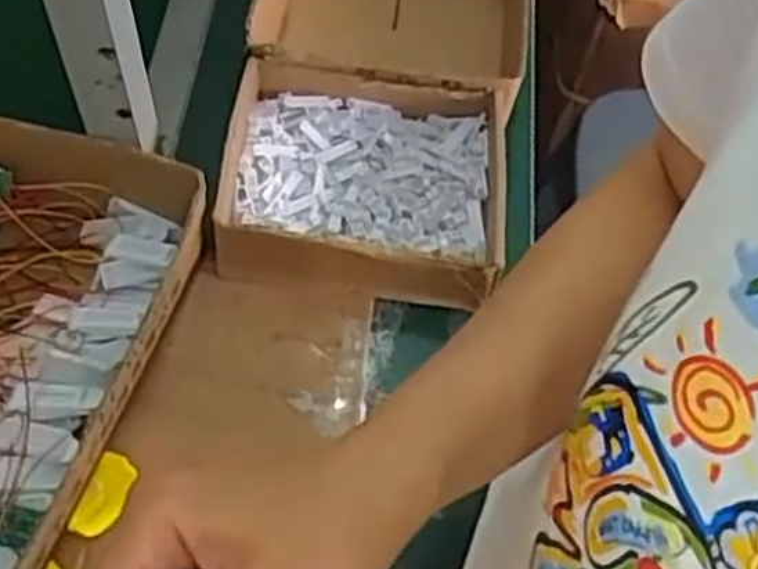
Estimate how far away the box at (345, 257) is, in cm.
74.3
